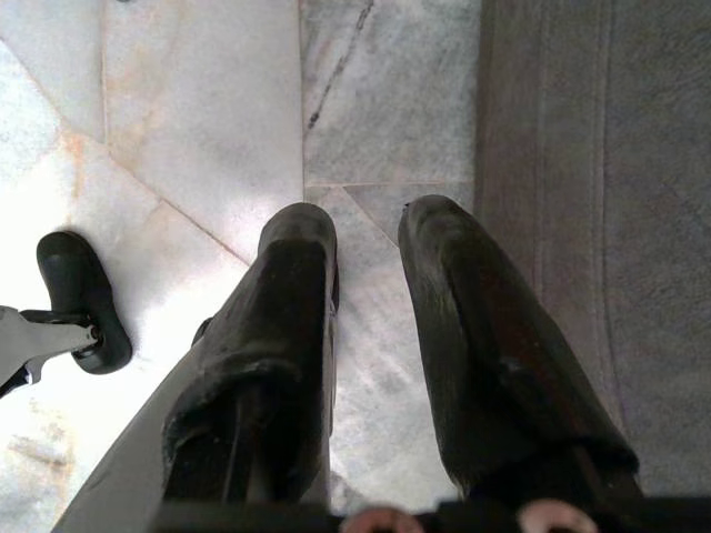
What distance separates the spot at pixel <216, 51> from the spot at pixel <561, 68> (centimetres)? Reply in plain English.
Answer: Around 47.5 cm.
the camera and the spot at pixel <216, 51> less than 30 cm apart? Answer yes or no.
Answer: No.
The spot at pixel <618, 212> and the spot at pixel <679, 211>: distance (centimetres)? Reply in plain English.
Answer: Roughly 3.1 cm in a straight line.
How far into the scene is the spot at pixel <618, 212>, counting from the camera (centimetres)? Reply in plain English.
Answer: I'd estimate 25.0 cm.
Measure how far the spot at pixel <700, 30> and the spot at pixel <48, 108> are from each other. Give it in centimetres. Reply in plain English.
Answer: Best guess: 68.8 cm.
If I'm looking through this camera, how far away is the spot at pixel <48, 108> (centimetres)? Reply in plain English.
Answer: Close to 59.5 cm.
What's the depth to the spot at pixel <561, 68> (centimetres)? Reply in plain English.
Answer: The camera is 27.7 cm from the spot at pixel <561, 68>.
